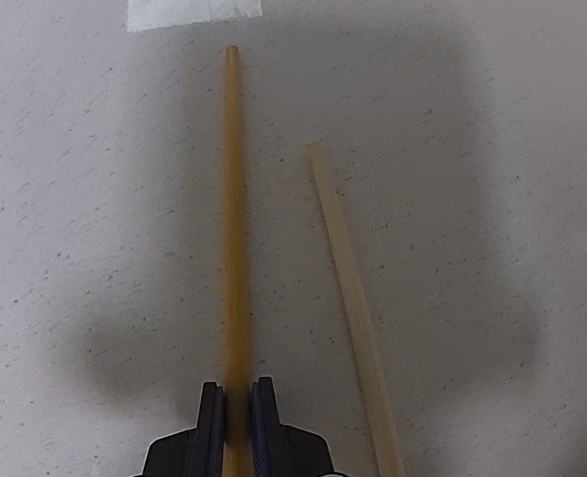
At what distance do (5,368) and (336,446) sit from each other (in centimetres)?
10.2

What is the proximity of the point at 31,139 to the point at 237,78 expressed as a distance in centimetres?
6.8

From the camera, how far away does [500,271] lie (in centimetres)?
14.0

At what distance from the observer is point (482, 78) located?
0.152m

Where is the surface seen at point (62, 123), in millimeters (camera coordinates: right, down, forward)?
(-72, -38, 137)

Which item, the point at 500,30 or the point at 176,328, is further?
the point at 500,30

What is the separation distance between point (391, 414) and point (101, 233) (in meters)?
0.099

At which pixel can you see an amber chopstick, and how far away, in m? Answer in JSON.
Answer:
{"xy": [235, 203], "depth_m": 0.136}

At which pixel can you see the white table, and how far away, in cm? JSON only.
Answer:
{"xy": [5, 242], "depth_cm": 12.9}

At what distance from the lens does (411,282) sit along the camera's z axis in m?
0.137

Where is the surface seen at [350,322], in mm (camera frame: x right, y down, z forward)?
(16, 23, 132)

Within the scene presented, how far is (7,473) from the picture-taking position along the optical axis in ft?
0.378

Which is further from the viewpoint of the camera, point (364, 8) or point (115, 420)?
point (364, 8)

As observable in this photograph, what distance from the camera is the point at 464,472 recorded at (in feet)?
0.419

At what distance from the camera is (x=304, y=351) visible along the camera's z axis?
0.130m

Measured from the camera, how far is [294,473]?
0.260 ft

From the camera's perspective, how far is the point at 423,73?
0.150 meters

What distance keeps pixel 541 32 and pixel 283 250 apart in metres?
0.136
